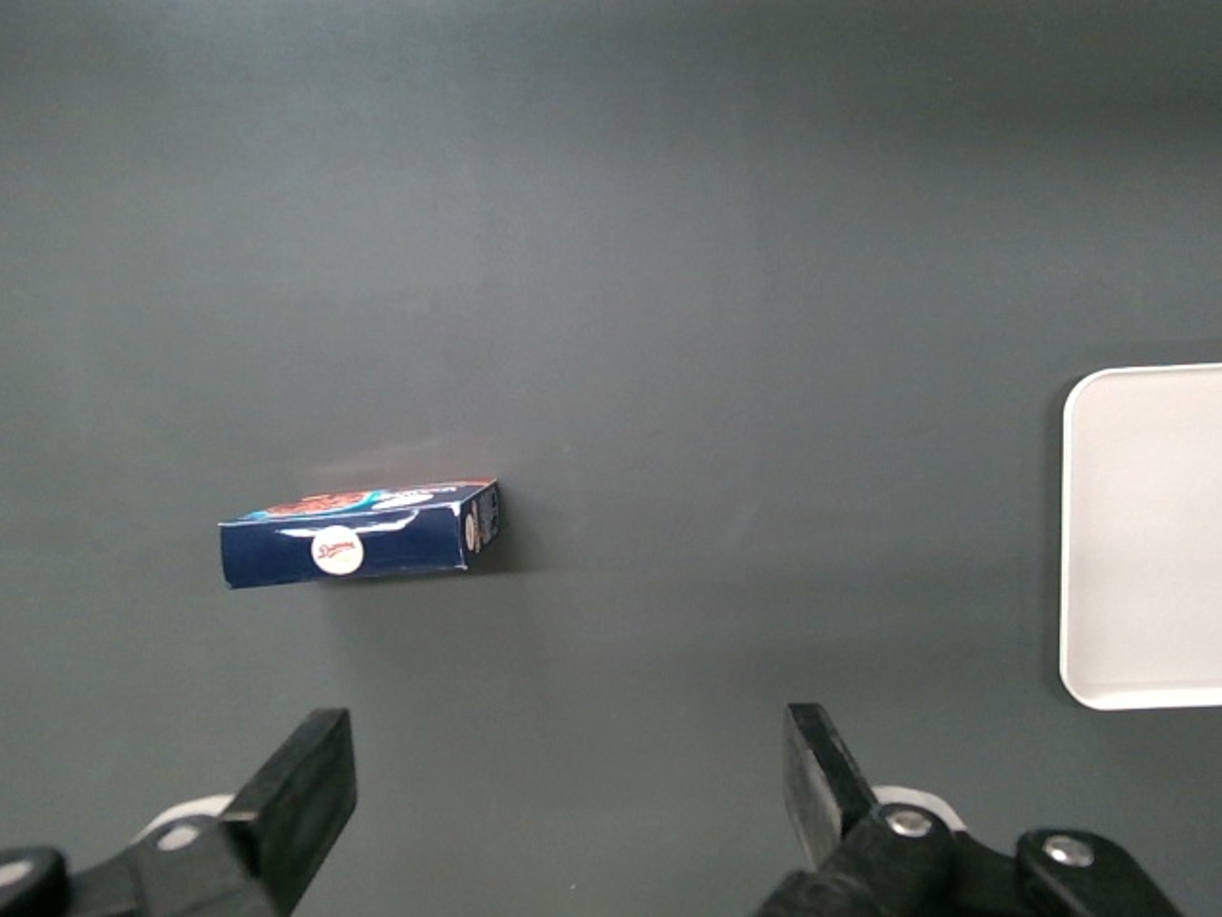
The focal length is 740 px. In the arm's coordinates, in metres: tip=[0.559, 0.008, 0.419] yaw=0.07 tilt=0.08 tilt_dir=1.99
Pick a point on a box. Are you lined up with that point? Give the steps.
Box: at (430, 526)
Spot straight below the gripper: (613, 489)
Gap right in the picture ≈ -0.106 m
Gap up in the picture ≈ -0.006 m
Picture right, in the arm's axes = (cos(yaw), sin(yaw)) = (cos(0.07), sin(0.07)) = (0.998, 0.070)
Picture up, in the arm's axes = (-sin(yaw), cos(yaw)) = (-0.070, 0.998)
Move = gap right × picture right + gap up × picture up = -0.106 × (0.998, 0.070) + (-0.006) × (-0.070, 0.998) = (-0.105, -0.013) m
Target = tip + move = (0.559, 0.008) + (-0.105, -0.013) = (0.454, -0.005) m
Length of the move = √((-0.105)² + (-0.013)²) = 0.106 m
Lined up (within 0.02 m)? 0.106 ≥ 0.02, so no
